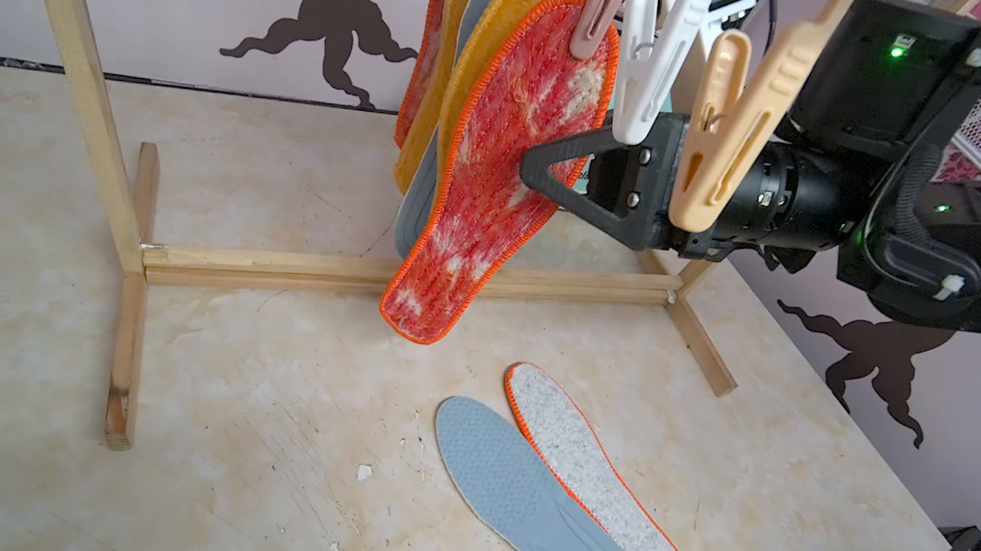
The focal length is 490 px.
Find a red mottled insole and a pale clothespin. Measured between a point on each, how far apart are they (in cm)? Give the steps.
Red mottled insole: at (542, 96), depth ≈ 25.9 cm
Pale clothespin: at (733, 117), depth ≈ 21.6 cm
Difference across the image ≈ 8.1 cm
Depth difference = 25.9 - 21.6 = 4.3 cm
Distance = √(difference across the image² + depth difference²) = √(8.1² + 4.3²) = 9.2 cm
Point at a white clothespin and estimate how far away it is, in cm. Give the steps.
Location: (649, 62)
Opposite edges: (624, 5), (696, 36)
Size in the image = √((696 - 624)² + (36 - 5)²) = 78 px
Real size ≈ 3.5 cm
Distance from the camera = focal length × real size / size in the image = 490 × 3.5 / 78 = 22.0 cm
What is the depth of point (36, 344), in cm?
33.7
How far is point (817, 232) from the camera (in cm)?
28.3
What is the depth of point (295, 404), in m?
0.39
